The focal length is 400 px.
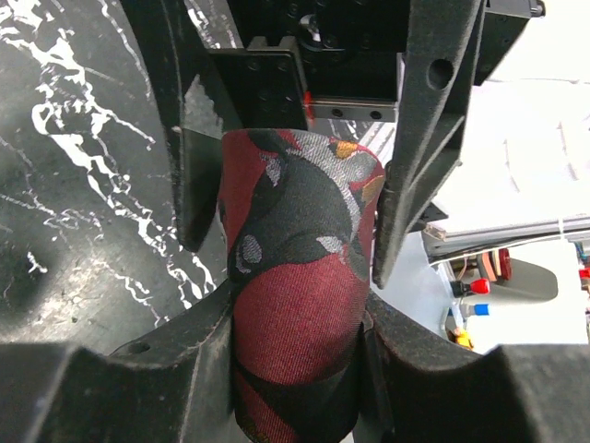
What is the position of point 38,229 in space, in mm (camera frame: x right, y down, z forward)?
(-164, 5, 256)

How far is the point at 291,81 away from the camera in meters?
0.19

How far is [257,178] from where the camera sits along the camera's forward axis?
88 mm

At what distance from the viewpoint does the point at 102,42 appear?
31.6 cm

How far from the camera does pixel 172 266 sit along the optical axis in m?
0.33

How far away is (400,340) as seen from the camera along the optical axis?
0.08 meters

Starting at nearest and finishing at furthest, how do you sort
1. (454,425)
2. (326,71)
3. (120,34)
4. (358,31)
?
1. (454,425)
2. (358,31)
3. (326,71)
4. (120,34)

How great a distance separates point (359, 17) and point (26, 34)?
24.2 centimetres

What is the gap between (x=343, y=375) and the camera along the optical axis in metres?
0.09

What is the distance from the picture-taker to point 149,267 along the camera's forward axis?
315mm

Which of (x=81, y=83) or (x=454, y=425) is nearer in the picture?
(x=454, y=425)

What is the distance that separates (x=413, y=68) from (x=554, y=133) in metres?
0.32

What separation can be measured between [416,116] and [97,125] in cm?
25.4

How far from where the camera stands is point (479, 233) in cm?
77.7

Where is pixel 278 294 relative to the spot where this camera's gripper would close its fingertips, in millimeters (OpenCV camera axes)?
(-4, -3, -64)

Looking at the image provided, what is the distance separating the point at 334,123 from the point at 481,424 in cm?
58.2

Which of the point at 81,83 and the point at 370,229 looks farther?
the point at 81,83

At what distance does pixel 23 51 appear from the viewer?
0.27 m

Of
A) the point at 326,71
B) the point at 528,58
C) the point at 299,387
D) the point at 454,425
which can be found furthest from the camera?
the point at 528,58

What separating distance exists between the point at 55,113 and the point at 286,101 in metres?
0.18

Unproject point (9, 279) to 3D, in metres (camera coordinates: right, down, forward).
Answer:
(-0.171, 0.035, 0.240)

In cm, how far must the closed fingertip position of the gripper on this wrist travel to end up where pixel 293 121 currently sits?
9.1

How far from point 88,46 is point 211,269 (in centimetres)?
20.4

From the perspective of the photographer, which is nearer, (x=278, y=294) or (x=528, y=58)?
(x=278, y=294)

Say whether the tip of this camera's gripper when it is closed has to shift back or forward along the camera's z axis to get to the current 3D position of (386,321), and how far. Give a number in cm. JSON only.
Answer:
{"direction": "back", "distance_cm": 5.9}

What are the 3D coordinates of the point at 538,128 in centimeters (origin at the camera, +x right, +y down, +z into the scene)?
(23.9, -9.1, 38.3)

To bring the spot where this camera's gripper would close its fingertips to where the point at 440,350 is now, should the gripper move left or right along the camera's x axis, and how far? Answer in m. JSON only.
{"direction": "right", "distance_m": 0.025}
